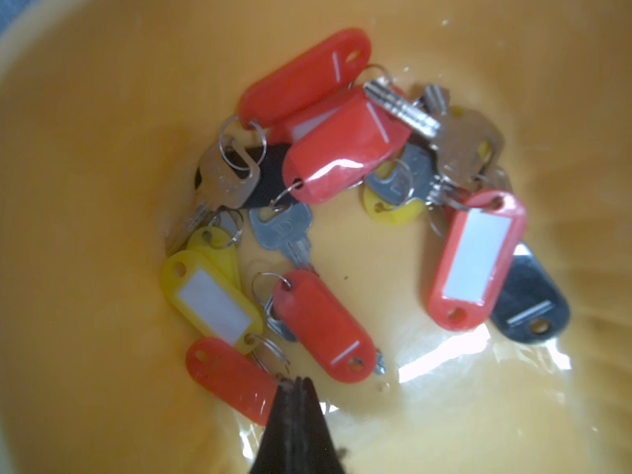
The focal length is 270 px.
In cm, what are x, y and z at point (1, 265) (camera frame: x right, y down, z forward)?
(-7.4, 0.6, 5.6)

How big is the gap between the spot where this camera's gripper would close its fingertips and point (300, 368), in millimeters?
18

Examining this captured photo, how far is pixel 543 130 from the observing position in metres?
0.092

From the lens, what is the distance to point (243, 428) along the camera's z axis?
0.369 feet

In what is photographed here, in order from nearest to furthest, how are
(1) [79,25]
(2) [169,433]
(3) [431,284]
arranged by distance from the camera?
(1) [79,25], (2) [169,433], (3) [431,284]

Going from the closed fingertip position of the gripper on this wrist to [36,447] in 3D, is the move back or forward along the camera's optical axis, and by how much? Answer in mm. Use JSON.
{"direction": "back", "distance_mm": 39}

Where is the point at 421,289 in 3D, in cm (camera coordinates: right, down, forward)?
(4.1, 1.9, 10.8)

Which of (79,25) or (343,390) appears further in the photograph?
(343,390)

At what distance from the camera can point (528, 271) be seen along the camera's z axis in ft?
0.329

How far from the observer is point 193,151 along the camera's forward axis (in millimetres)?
100

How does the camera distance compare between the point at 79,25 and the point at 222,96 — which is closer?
the point at 79,25

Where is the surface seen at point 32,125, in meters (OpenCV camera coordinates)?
(-0.065, -0.024, 0.055)

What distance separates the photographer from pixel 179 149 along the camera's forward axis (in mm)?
95

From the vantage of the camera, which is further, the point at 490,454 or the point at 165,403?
the point at 490,454

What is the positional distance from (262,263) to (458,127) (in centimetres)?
8.7

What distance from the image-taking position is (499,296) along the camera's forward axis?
10.2 centimetres

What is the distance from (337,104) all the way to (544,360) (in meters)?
0.118

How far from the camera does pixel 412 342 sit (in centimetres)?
10.9

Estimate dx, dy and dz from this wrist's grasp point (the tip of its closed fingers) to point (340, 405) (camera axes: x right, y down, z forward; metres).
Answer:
(0.018, 0.015, 0.018)

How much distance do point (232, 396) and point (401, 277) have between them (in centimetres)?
8.2

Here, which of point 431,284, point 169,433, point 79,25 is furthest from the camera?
point 431,284

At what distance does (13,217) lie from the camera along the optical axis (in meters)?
0.058

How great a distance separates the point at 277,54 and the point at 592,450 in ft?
0.569

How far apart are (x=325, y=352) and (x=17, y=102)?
109 millimetres

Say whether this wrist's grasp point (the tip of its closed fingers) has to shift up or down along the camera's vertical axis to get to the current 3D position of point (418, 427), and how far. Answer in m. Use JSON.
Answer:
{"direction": "down", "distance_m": 0.021}

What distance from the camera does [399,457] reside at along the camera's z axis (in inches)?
4.42

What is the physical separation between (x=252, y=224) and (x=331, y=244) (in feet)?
0.109
